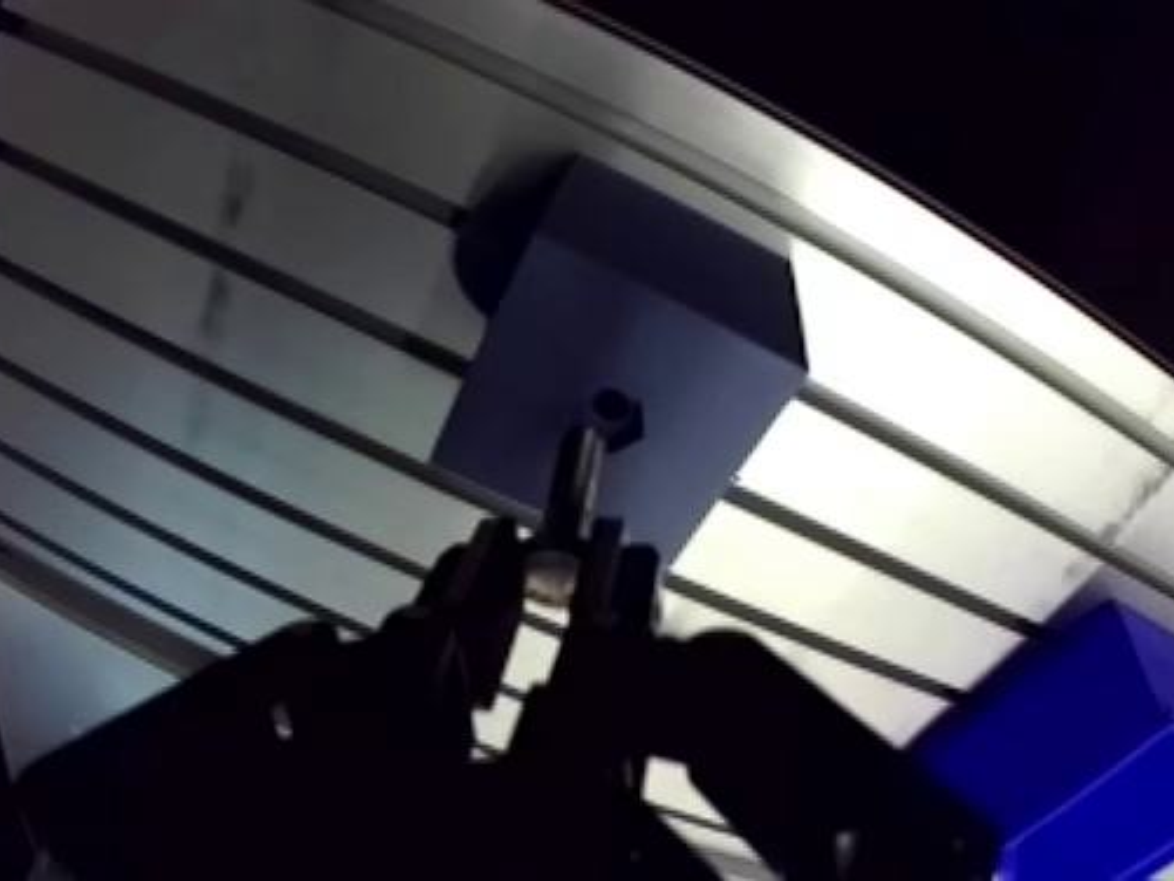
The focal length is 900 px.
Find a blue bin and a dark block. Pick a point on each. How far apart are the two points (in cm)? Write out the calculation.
Blue bin: at (1093, 748), depth ≈ 32.0 cm
Dark block: at (645, 298), depth ≈ 20.9 cm
Offset in the image plane ≈ 22.4 cm
Depth offset = 32.0 − 20.9 = 11.1 cm
Straight-line distance = √(offset in the image plane² + depth offset²) = √(22.4² + 11.1²) = 25.0 cm
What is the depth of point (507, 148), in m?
0.26
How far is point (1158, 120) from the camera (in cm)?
97.1
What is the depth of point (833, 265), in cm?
27.5
